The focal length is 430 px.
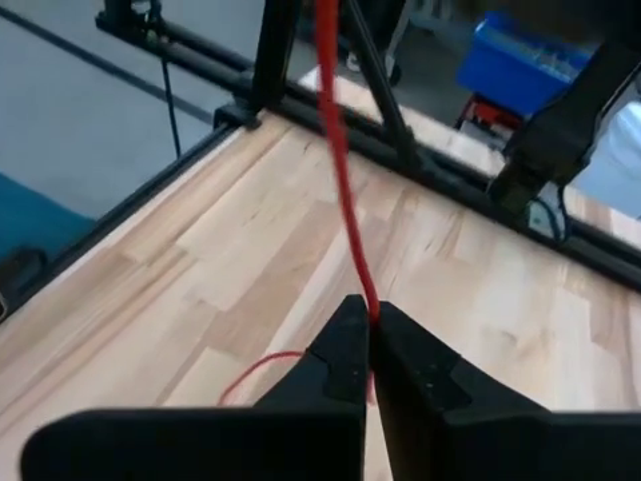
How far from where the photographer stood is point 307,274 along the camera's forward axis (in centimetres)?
43.7

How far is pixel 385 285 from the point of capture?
454mm

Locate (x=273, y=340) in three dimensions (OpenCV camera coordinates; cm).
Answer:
(-4.1, 8.7, 37.9)

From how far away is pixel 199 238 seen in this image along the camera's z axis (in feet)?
1.418

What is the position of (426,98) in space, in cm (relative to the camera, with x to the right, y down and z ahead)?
(58.5, -78.1, 236.3)

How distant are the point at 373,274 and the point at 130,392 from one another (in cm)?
25.2

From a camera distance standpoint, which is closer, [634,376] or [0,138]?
[634,376]

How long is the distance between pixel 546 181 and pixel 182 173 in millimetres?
438

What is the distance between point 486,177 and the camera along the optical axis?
0.601m

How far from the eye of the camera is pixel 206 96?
188.2cm

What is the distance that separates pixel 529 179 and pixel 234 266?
0.378m

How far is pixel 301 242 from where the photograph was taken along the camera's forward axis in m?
0.462

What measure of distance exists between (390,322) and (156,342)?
1.009 ft

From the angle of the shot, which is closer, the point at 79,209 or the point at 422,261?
the point at 422,261

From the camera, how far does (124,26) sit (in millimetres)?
622

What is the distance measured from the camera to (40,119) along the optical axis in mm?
1549

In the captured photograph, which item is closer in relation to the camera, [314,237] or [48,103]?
[314,237]

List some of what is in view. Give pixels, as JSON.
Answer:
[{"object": "red cord", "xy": [358, 254]}]
